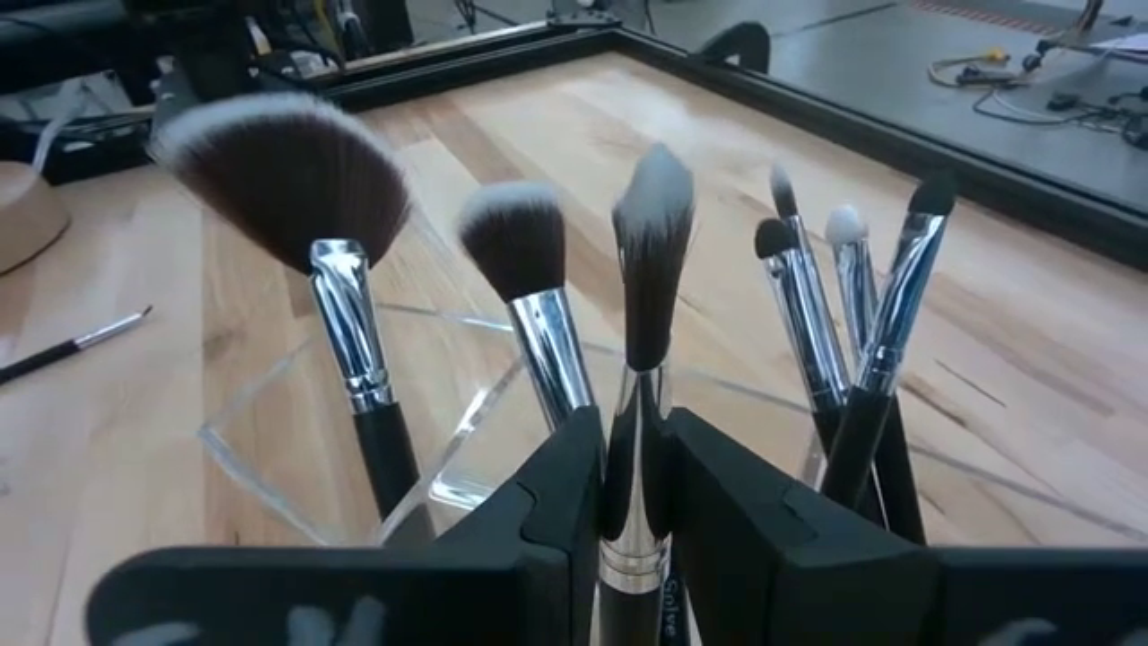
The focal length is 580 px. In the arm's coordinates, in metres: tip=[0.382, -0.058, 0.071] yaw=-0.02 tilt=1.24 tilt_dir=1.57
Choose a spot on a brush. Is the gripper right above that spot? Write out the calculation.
Brush: at (648, 307)
Going straight down, the gripper lands at: (632, 424)
Error right in the image: about 0.002 m
Error up in the image: about -0.005 m (measured parallel to the ground, though from here the point appears above the landing spot)
Image right, in the arm's axes = (cos(yaw), sin(yaw)) = (cos(-0.02), sin(-0.02)) = (1.000, -0.020)
Image up, in the arm's axes = (-sin(yaw), cos(yaw)) = (0.020, 1.000)
Move = error right * image right + error up * image up = 0.002 * (1.000, -0.020) + (-0.005) * (0.020, 1.000) = (0.002, -0.005) m
Goal = tip + move = (0.382, -0.058) + (0.002, -0.005) = (0.384, -0.063) m
Distance to move = sqrt(0.002^2 + (-0.005)^2) = 0.005 m
Lined up (within 0.02 m)? 0.005 < 0.02, so yes
